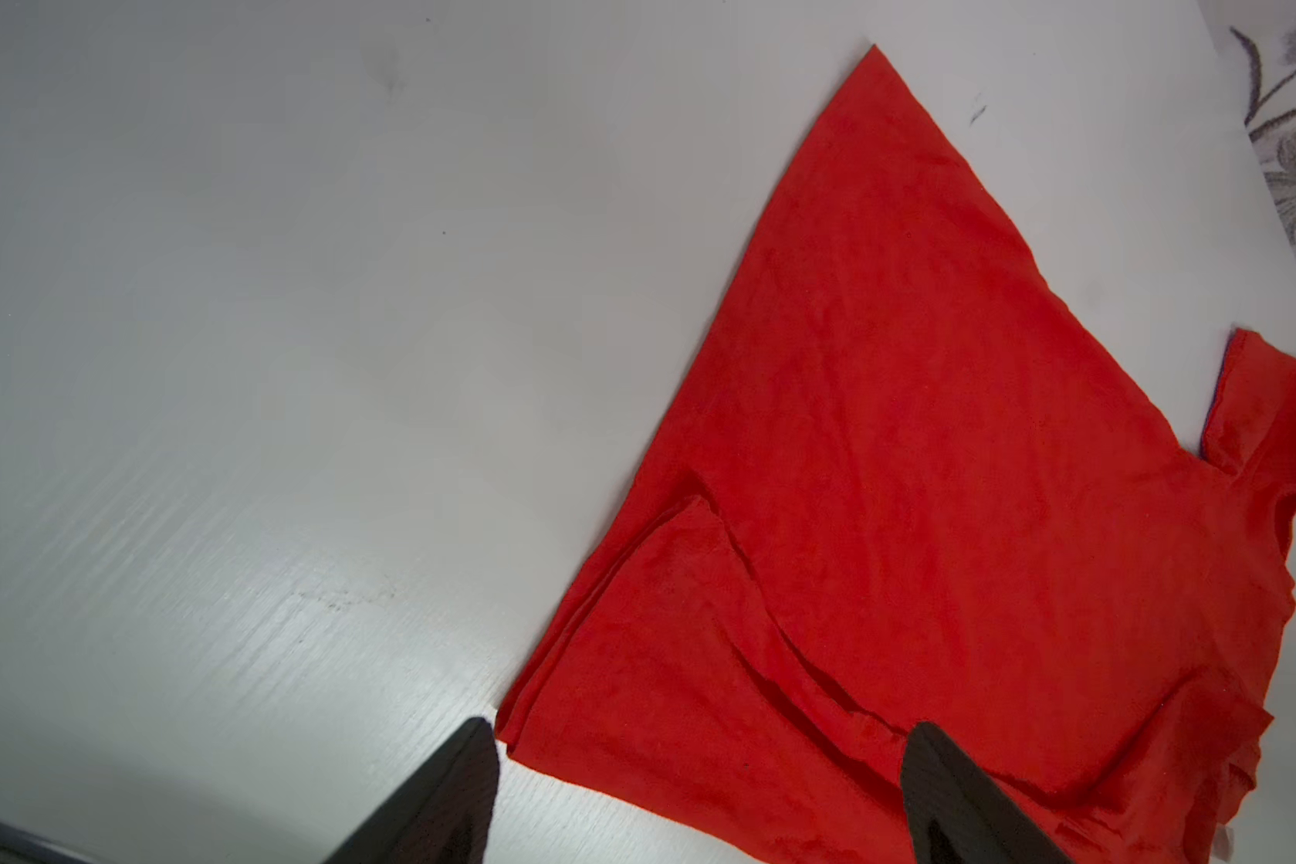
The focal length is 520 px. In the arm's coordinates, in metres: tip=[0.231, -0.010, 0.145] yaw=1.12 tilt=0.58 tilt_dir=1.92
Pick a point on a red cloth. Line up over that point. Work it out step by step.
Red cloth: pixel (925, 526)
Going straight down, the gripper lands at: (550, 564)
Gap right in the picture ≈ 0.216 m
Gap up in the picture ≈ 0.000 m
Picture right, in the arm's axes = (cos(yaw), sin(yaw)) = (cos(1.12), sin(1.12)) = (0.436, 0.900)
Picture up, in the arm's axes = (-sin(yaw), cos(yaw)) = (-0.900, 0.436)
Move = gap right * picture right + gap up * picture up = 0.216 * (0.436, 0.900) + 0.000 * (-0.900, 0.436) = (0.094, 0.194) m
Target = tip + move = (0.231, -0.010) + (0.094, 0.194) = (0.325, 0.184) m
Length of the move = sqrt(0.094^2 + 0.194^2) = 0.216 m
Lined up before the move (within 0.02 m)? 0.216 >= 0.02, so no
